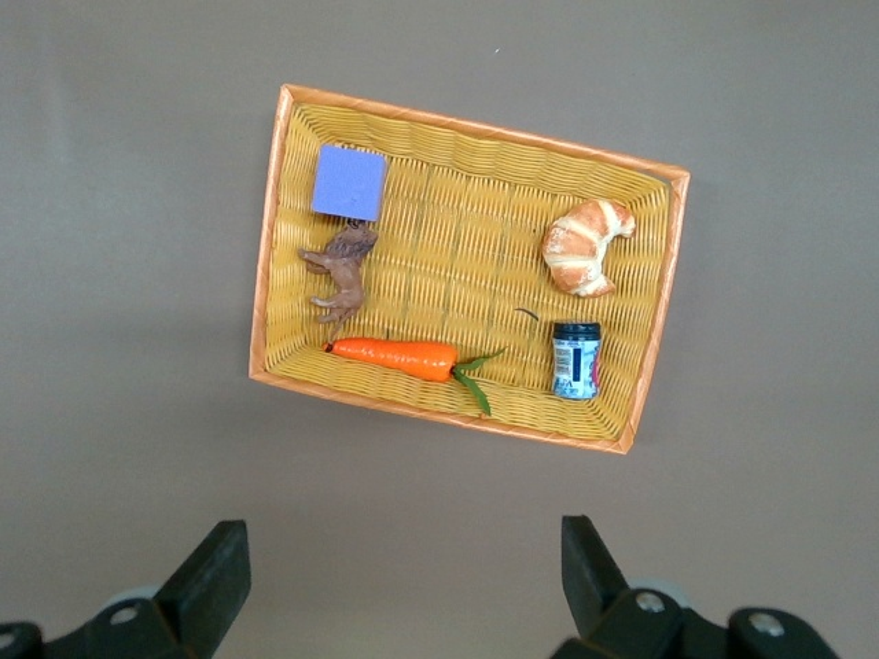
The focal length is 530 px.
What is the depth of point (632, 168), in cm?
50.7
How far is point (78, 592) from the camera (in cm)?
61.9
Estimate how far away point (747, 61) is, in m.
0.54
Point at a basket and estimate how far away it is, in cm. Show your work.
Location: (474, 191)
Opposite edges: (263, 232), (665, 314)
Span in the image = √((665 − 263)² + (314 − 232)²) = 410 px
Physical span ≈ 39.6 cm
Depth = focal length × physical span ÷ span in the image = 530 × 39.6 ÷ 410 = 51.2 cm
